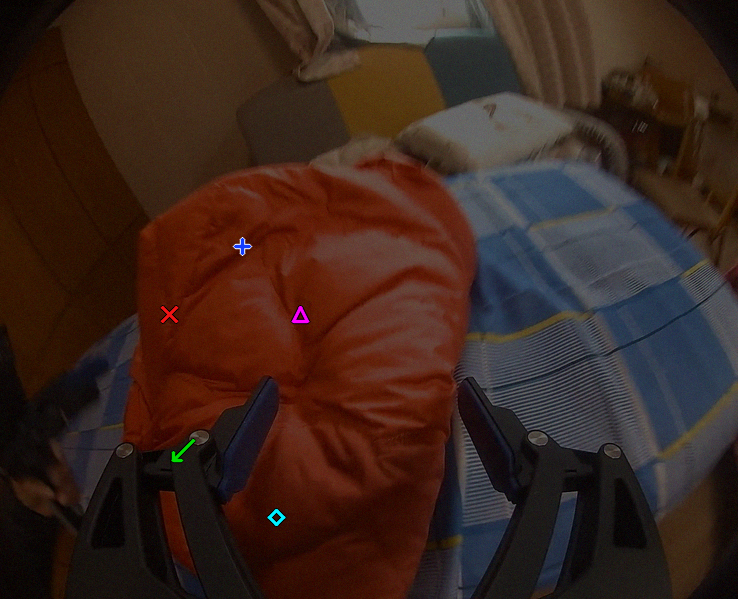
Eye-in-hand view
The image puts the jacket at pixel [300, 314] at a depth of 15.3cm.
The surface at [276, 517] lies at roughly 9.8cm from the camera.
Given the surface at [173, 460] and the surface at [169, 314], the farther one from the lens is the surface at [169, 314].
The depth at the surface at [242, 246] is 16.5cm.
